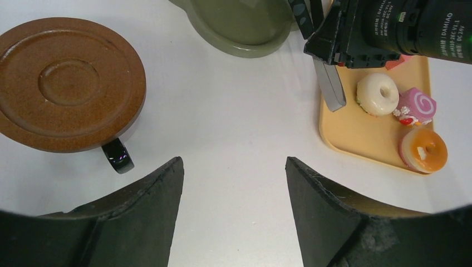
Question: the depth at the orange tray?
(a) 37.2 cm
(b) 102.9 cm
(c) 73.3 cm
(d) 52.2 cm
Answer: (a) 37.2 cm

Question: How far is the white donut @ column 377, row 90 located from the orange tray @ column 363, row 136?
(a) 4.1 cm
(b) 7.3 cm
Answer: (b) 7.3 cm

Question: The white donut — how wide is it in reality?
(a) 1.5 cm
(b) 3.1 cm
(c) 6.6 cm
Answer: (c) 6.6 cm

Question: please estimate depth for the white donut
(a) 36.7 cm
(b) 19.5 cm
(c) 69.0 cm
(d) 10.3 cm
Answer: (a) 36.7 cm

